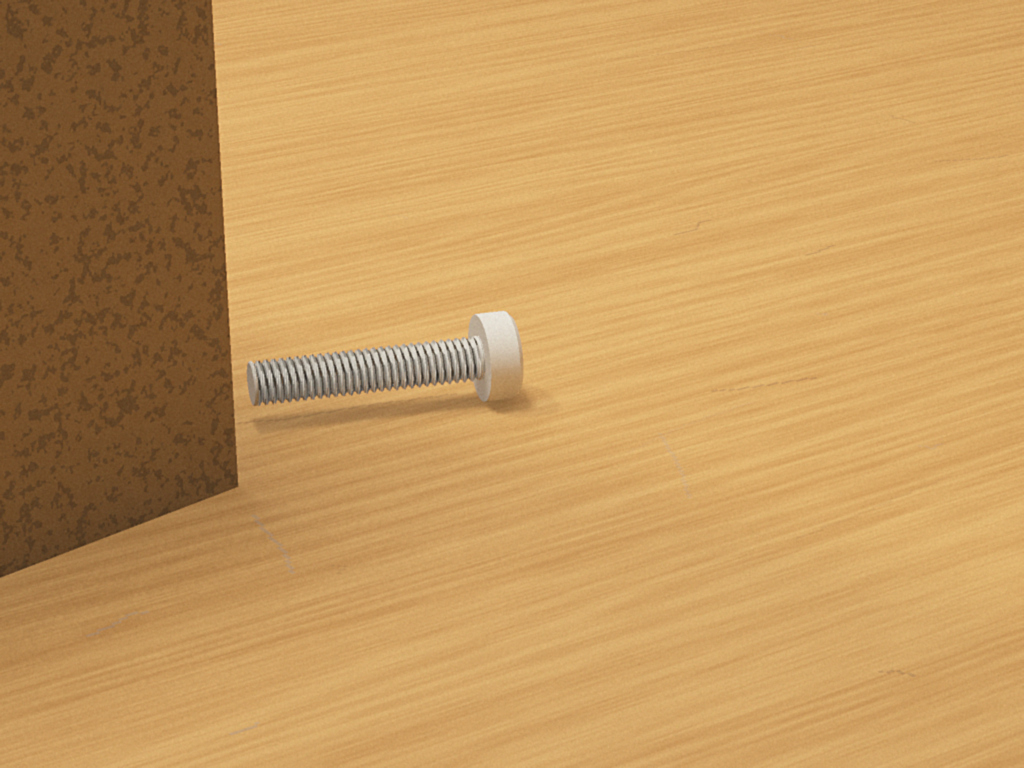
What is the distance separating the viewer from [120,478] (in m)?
0.42

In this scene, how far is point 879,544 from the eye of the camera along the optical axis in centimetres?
41.4

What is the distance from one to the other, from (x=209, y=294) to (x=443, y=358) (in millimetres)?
55

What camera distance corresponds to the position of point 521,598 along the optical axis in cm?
39.8

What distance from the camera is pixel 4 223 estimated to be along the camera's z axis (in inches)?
15.43

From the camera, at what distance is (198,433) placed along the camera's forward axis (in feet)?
1.41

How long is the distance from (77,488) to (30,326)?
0.094 ft

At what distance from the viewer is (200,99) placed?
0.41 m

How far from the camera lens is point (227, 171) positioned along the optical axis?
604 millimetres

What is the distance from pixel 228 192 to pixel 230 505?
16.9 centimetres

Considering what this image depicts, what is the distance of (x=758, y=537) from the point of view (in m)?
0.42

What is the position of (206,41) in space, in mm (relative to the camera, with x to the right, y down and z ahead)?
(-46, -52, 411)

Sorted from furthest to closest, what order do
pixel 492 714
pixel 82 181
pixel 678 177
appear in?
pixel 678 177 → pixel 82 181 → pixel 492 714

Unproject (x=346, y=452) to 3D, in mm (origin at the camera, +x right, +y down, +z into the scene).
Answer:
(-27, 11, 451)

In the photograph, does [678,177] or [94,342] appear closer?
[94,342]

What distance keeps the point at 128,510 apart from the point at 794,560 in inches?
4.06

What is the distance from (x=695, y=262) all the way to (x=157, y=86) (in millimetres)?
163

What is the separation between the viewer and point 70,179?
39.9 centimetres

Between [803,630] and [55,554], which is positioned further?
[55,554]

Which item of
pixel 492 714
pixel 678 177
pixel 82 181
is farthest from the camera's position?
pixel 678 177

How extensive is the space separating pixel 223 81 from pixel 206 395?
0.855 ft

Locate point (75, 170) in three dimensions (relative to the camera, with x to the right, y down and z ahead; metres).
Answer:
(-0.064, -0.031, 0.399)

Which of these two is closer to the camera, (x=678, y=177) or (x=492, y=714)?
(x=492, y=714)
